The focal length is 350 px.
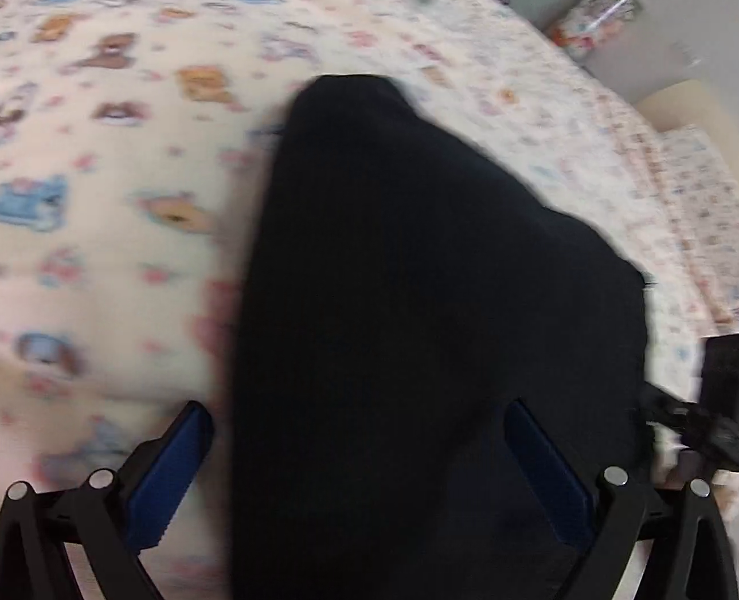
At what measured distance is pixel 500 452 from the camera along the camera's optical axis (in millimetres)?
133

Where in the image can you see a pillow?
(706, 189)

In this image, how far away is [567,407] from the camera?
0.546ft

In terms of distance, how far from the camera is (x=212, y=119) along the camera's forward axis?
15.6 centimetres

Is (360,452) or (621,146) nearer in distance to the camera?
(360,452)

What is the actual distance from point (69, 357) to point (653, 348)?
585 mm

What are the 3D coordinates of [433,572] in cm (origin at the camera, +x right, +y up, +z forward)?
(2.5, -10.5, 10.4)

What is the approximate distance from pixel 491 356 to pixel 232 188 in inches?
5.41

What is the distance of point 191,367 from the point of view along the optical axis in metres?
0.109

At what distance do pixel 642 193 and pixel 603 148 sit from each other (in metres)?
0.203

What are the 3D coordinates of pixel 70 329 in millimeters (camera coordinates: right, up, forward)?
(-104, -10, 90)

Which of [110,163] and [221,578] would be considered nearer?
[221,578]

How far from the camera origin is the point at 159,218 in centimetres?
12.4

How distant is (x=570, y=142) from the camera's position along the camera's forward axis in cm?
47.5

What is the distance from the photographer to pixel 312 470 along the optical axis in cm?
10.2

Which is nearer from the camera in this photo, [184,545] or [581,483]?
[581,483]

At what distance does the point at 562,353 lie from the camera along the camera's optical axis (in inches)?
6.78

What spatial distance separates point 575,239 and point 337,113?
173 millimetres
